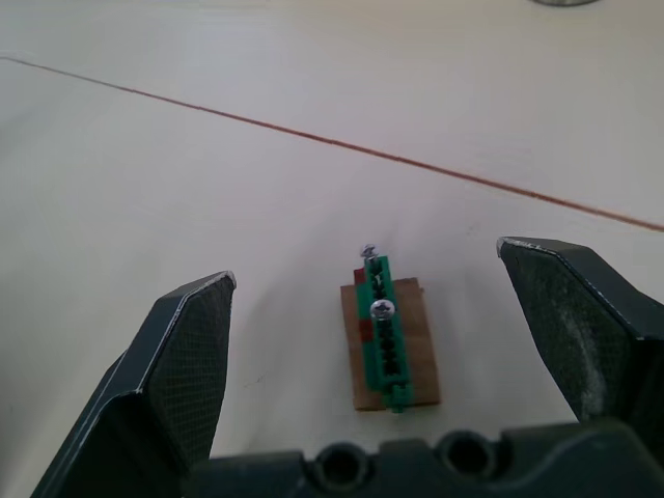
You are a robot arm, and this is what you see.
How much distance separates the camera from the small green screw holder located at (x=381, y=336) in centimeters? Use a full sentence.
The estimated depth of the small green screw holder located at (x=381, y=336) from the camera is 11.0 cm.
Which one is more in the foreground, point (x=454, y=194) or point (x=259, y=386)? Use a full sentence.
Between point (x=454, y=194) and point (x=259, y=386), the lens is nearest to point (x=259, y=386).
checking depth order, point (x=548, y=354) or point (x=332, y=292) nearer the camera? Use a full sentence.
Comparing how far point (x=548, y=354) and point (x=332, y=292) are from the camera, the nearer is point (x=548, y=354).
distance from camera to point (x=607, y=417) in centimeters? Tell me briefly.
Looking through the camera, point (x=607, y=417) is about 6.4 cm away.
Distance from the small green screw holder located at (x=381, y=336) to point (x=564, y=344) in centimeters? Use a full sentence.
As the crow flies, point (x=564, y=344) to the small green screw holder located at (x=381, y=336) is 4.7 cm.
